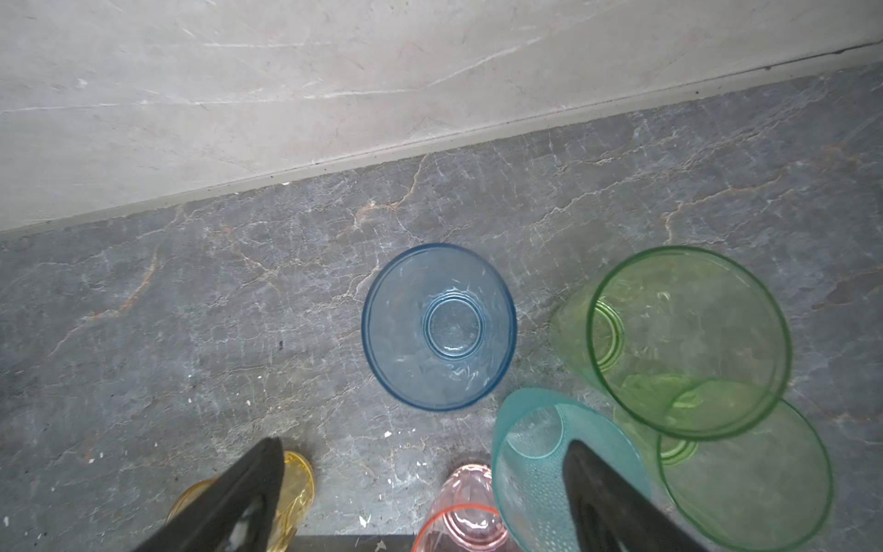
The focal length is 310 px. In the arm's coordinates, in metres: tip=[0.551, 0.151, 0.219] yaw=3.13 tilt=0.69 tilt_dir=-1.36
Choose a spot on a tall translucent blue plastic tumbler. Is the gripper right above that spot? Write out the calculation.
Tall translucent blue plastic tumbler: pixel (439, 328)
Going straight down, the gripper lands at: (443, 408)
Gap right in the picture ~ -0.017 m
Gap up in the picture ~ 0.044 m
Picture right, in the arm's axes = (cos(yaw), sin(yaw)) = (cos(3.13), sin(3.13)) = (-1.000, 0.012)
Picture up, in the arm's axes = (-sin(yaw), cos(yaw)) = (-0.012, -1.000)
Move = gap right * picture right + gap up * picture up = -0.017 * (-1.000, 0.012) + 0.044 * (-0.012, -1.000) = (0.016, -0.044) m
Target = tip + move = (0.551, 0.151) + (0.016, -0.044) = (0.567, 0.107) m
Distance to move = sqrt(0.016**2 + (-0.044)**2) = 0.047 m
Lined up (within 0.02 m)? 0.047 >= 0.02, so no
